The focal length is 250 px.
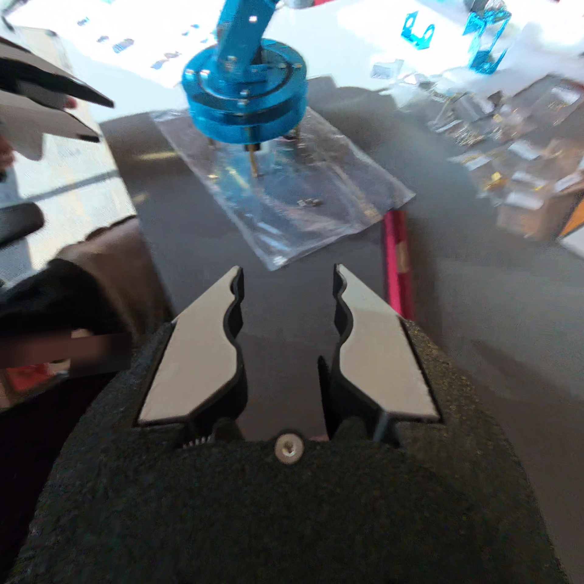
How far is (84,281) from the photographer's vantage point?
380 mm

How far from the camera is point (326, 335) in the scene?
20.7 cm

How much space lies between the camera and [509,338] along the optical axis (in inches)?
7.97

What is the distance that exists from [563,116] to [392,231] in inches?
11.89

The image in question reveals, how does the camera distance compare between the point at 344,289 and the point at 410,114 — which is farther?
the point at 410,114

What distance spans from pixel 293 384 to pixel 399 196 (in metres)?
0.222

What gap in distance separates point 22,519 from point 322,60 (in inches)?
24.60

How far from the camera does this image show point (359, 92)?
0.335m

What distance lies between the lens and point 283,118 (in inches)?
8.98

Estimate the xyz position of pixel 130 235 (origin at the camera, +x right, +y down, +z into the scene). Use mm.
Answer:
(-285, -100, 432)

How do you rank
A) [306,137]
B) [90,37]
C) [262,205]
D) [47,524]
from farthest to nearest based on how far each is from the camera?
1. [90,37]
2. [306,137]
3. [262,205]
4. [47,524]

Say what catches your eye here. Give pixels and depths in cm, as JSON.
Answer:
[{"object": "screwdriver", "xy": [396, 259], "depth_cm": 21.5}, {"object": "bag", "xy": [284, 189], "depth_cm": 27.0}, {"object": "table", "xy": [474, 300], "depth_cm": 21.6}]

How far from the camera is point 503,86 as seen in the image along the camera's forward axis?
327mm

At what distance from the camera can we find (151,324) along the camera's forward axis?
0.396m

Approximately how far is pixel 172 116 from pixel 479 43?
0.415 metres

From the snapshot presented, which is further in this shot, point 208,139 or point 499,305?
point 208,139

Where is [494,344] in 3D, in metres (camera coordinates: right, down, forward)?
(0.166, 0.043, 0.201)

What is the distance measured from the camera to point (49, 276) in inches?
14.46
